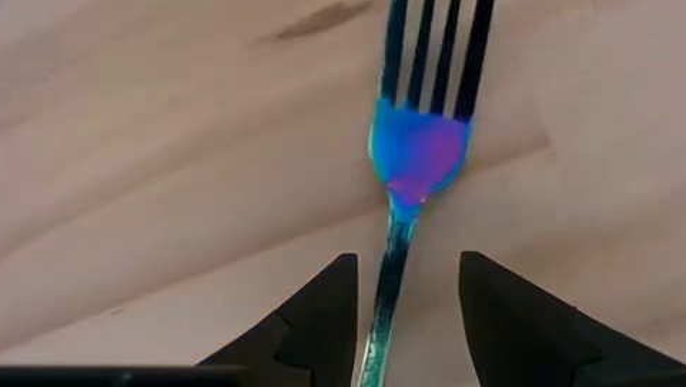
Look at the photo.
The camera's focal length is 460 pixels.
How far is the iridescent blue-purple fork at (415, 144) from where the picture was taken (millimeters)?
The depth is 117mm.

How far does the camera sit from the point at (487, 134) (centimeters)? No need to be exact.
Depth: 12cm.

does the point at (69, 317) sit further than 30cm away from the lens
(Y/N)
N.

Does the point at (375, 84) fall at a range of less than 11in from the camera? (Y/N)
Y.

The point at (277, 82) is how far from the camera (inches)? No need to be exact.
Roughly 5in.

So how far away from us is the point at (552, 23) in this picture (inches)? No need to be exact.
4in from the camera.

